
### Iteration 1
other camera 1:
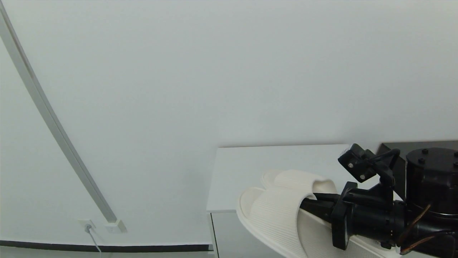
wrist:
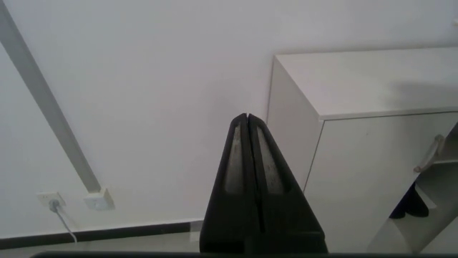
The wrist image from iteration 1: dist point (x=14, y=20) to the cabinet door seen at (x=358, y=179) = 67.4cm
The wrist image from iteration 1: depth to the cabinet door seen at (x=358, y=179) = 40.3cm

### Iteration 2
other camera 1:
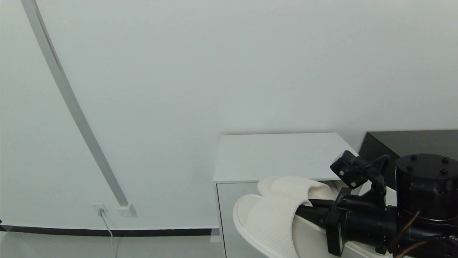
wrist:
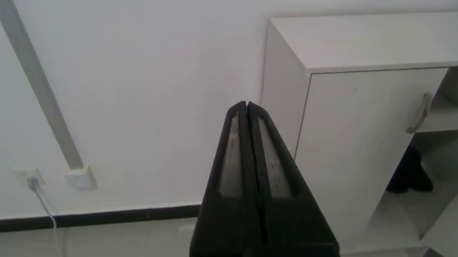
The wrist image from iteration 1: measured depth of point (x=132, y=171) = 67.4cm
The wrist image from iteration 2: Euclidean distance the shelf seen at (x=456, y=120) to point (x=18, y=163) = 107.2cm

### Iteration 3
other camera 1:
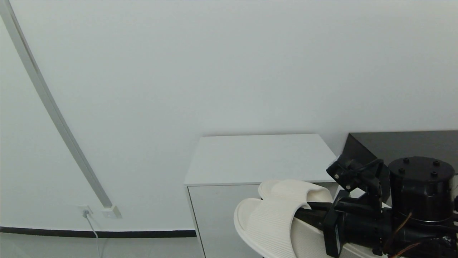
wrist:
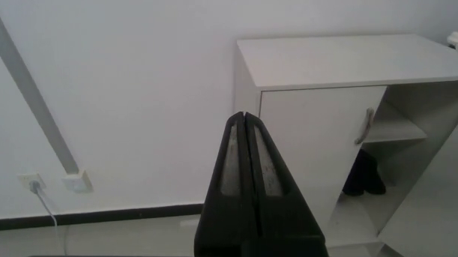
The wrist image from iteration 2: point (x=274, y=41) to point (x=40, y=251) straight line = 93.7cm
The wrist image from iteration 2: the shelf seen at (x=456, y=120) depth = 61.8cm
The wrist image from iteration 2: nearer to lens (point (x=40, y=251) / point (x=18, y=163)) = Point (x=18, y=163)
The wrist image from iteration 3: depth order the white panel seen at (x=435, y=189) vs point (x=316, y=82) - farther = The white panel seen at (x=435, y=189)
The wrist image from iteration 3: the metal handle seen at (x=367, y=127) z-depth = 45.3cm
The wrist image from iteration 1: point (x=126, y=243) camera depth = 85.0cm
